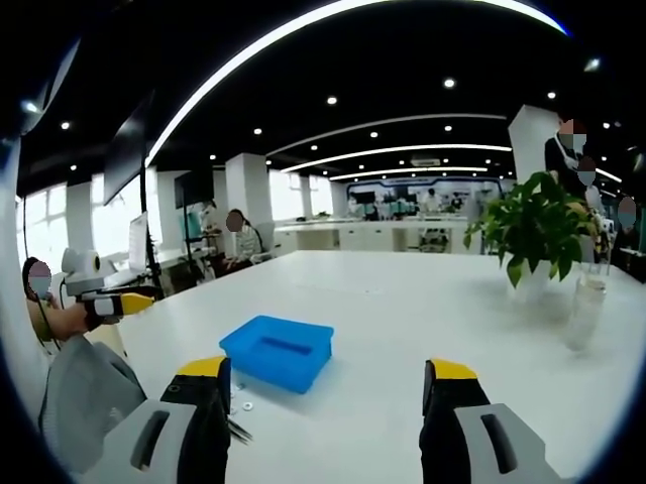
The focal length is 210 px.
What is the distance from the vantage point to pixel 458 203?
4.354 metres

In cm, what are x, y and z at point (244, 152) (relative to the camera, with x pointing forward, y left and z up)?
(363.1, 160.7, 209.4)

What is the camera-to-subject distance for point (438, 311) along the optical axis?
0.448 meters

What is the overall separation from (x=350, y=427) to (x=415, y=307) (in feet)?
1.179

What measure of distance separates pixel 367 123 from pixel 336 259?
327.1 centimetres

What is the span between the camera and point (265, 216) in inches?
169.21

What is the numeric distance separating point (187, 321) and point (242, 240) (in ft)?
6.098

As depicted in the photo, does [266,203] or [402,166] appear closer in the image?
[266,203]

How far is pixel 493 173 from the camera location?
3.717 meters

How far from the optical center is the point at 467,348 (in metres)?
0.296

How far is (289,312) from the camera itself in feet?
1.746

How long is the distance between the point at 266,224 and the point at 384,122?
270.3 centimetres

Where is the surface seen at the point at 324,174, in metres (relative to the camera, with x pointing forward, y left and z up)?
(5.434, 0.038, 2.249)

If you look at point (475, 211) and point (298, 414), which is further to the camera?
point (475, 211)

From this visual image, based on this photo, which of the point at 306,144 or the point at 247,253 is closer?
the point at 247,253

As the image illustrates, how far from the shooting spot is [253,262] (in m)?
2.246

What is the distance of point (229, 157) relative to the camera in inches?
154.90

